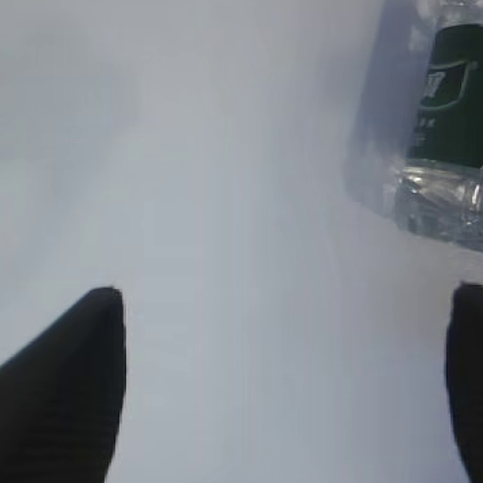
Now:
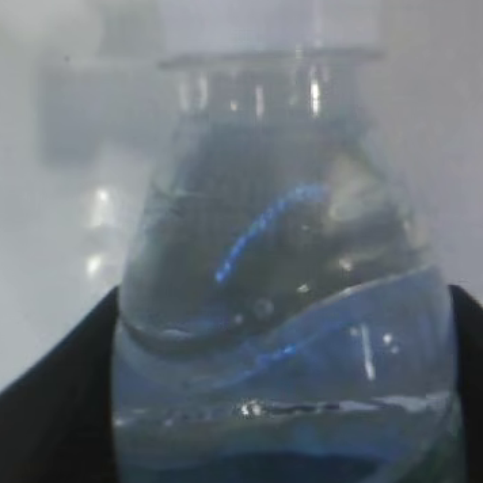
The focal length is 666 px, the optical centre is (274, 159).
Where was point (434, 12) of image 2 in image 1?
out of view
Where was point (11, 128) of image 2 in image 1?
out of view
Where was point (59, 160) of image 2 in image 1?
out of view
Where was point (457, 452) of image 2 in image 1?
on the gripper
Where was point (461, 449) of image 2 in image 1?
on the gripper
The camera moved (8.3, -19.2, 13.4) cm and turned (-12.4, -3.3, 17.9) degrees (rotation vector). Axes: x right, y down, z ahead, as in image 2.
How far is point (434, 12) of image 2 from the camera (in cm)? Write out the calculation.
Same point in image 1: out of view, so can't triangulate
Estimated depth ≈ 12.7 cm
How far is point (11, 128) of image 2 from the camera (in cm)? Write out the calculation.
Same point in image 1: out of view, so can't triangulate
Estimated depth ≈ 13.3 cm
